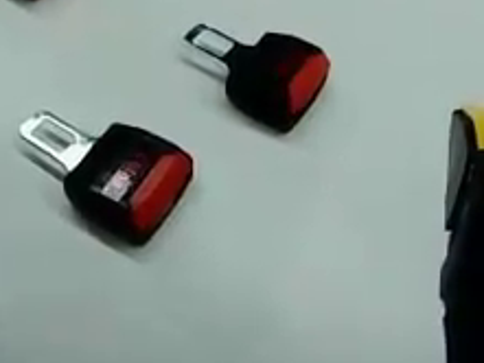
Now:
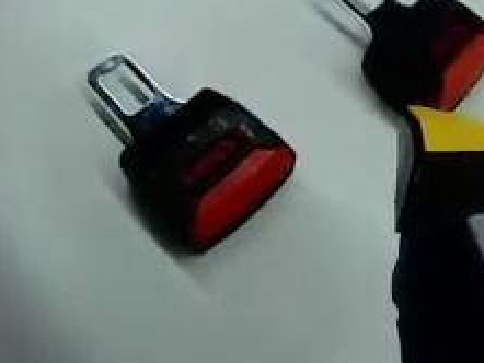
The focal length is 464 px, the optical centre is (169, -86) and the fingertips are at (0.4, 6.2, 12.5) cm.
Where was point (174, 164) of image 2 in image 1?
[106, 178]
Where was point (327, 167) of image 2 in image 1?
[216, 168]
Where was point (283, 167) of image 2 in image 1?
[187, 168]
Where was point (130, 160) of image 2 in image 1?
[70, 184]
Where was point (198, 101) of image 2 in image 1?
[111, 133]
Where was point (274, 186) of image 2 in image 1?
[184, 184]
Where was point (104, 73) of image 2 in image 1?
[30, 126]
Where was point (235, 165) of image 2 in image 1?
[152, 170]
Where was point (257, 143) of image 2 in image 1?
[164, 152]
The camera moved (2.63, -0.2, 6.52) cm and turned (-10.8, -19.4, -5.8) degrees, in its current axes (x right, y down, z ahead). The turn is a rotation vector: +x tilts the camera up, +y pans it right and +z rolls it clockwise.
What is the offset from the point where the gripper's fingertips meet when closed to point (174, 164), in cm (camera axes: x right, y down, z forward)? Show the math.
In image 1: (106, 178)
Lens distortion: too large to triangulate
Estimated depth: about 14.1 cm
Right of the camera: about 0.2 cm
Down from the camera: about 8.5 cm
Offset = (right, down, depth) - fingertips = (0.2, 8.5, 14.1) - (0.4, 6.2, 12.5) = (-0.2, 2.3, 1.6) cm
Between the fingers? no
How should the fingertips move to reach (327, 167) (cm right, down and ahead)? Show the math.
In image 1: (216, 168)
Lens distortion: large, but it mostly cancels out here
Without the rotation = (216, 168) rotated by (10.8, 19.4, 5.8) degrees = (353, 91)
Shift in y = 91 - 167 = -76 px
Pixels from centre = 91 - (-86) = 177 px
Depth = (focal length * move down - pixels from centre * move ahead) / shift = (464 * (-0.2) - 177 * 6.52) / (-76) = (-92.8 - 1154.04) / (-76) = -1246.84 / (-76) = 16.4 cm
Right of the camera: about 6.5 cm
Down from the camera: about 10.6 cm
Offset = (right, down, depth) - fingertips = (6.5, 10.6, 16.4) - (0.4, 6.2, 12.5) = (6.1, 4.4, 3.9) cm
Between the fingers? no
